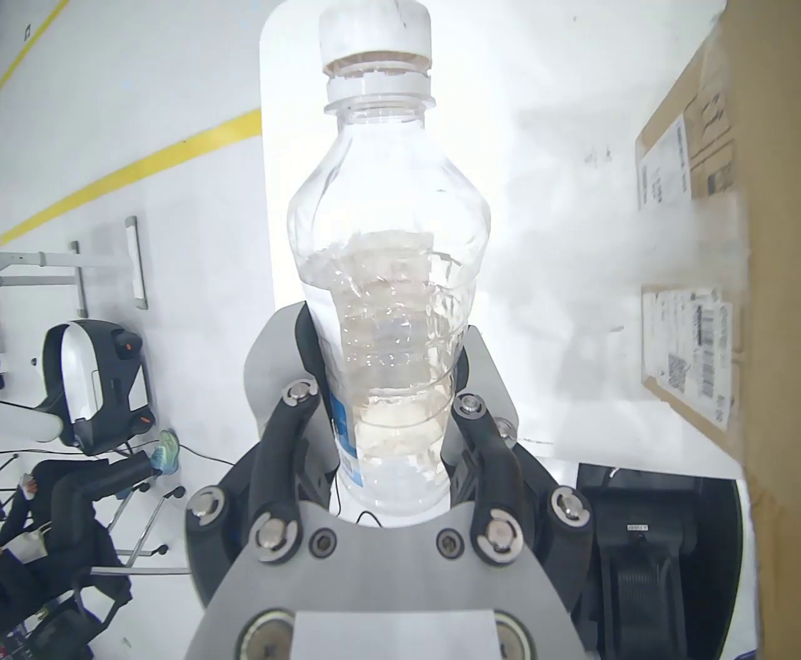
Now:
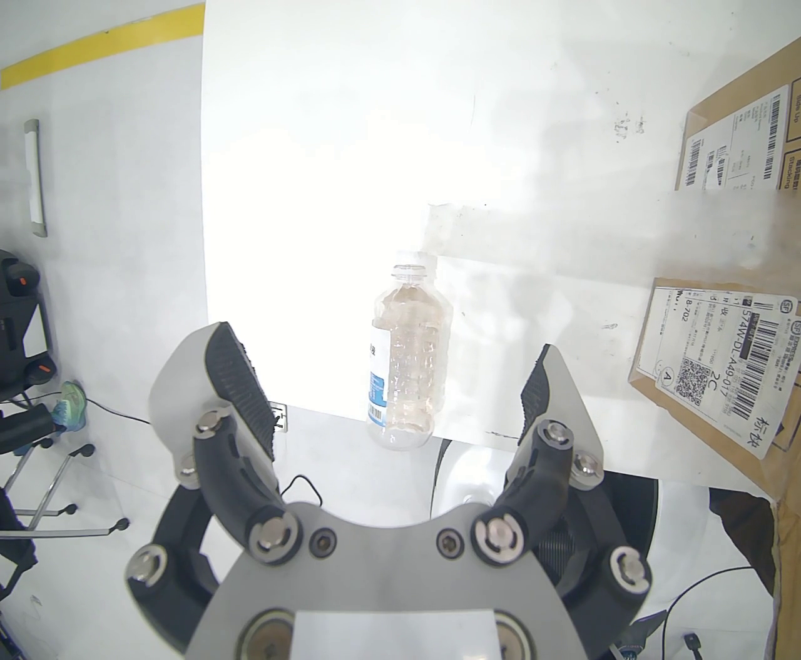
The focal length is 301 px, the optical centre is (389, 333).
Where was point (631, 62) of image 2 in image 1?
[586, 112]
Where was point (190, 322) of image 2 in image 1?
hidden
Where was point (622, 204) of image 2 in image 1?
[600, 227]
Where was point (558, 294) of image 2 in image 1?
[558, 311]
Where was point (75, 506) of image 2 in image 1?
[166, 547]
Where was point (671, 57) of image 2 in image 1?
[623, 98]
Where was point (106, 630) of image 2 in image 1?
out of view
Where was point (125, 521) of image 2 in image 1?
hidden
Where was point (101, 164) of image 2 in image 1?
[190, 247]
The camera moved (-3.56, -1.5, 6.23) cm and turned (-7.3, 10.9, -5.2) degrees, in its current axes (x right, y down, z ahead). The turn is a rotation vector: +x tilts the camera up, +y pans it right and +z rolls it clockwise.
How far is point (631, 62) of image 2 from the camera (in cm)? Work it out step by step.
Match in image 1: (586, 112)
Lens distortion: too large to triangulate
Depth ≈ 21.5 cm
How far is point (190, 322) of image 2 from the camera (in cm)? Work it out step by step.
Match in image 1: hidden, so can't triangulate
Depth ≈ 108.4 cm
